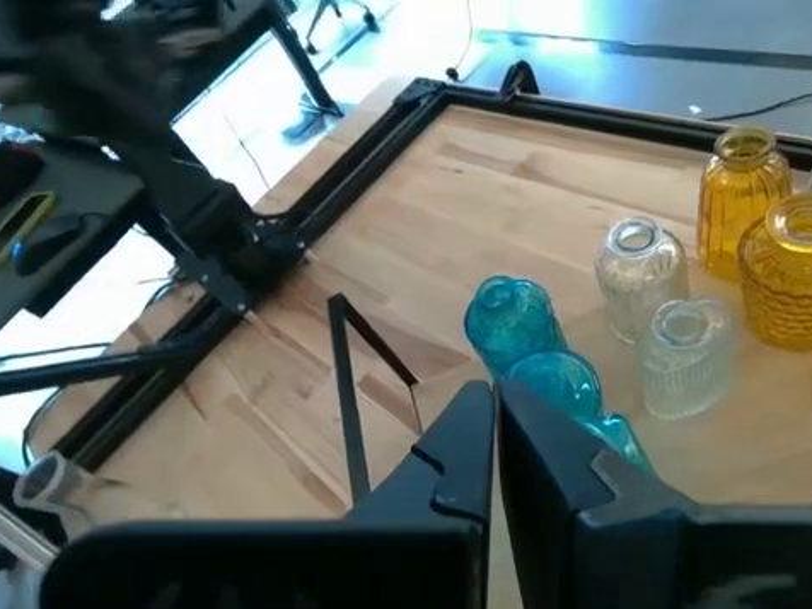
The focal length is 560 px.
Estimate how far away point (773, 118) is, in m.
1.682
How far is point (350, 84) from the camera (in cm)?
284.6
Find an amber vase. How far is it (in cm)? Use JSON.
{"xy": [748, 176], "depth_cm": 36.4}
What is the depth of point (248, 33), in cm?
99.6
